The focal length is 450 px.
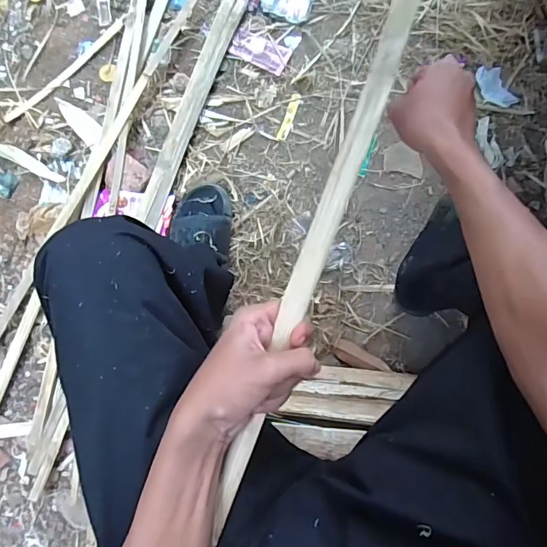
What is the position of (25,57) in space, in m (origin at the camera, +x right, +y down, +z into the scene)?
(-0.492, -0.429, 0.863)

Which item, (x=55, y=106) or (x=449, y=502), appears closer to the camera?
(x=449, y=502)

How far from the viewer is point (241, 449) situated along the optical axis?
368mm

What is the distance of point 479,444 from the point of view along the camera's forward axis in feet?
1.193

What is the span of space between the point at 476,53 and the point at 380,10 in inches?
7.72

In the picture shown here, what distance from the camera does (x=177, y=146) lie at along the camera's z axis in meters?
0.828

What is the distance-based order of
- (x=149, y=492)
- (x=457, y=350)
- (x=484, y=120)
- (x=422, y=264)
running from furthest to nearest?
(x=484, y=120), (x=422, y=264), (x=457, y=350), (x=149, y=492)

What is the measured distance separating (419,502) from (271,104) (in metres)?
0.709

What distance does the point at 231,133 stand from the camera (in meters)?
0.849

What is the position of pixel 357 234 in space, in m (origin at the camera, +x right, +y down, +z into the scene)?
(0.157, -0.074, 0.835)

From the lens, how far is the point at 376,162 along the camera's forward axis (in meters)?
0.836

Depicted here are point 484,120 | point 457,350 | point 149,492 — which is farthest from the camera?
point 484,120

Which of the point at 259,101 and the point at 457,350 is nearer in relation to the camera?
the point at 457,350

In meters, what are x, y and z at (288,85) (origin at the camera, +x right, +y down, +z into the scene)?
(0.029, -0.361, 0.841)

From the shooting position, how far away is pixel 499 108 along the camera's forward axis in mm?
814

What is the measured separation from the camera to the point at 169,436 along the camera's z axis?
33.5 centimetres

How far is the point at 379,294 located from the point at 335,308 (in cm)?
8.5

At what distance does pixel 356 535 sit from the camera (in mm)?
368

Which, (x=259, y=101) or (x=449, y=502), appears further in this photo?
(x=259, y=101)

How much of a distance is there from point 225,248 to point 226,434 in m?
0.495

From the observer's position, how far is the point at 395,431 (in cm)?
42.1

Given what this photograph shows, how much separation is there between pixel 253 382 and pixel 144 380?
0.093m

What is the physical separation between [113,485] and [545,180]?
2.679 ft
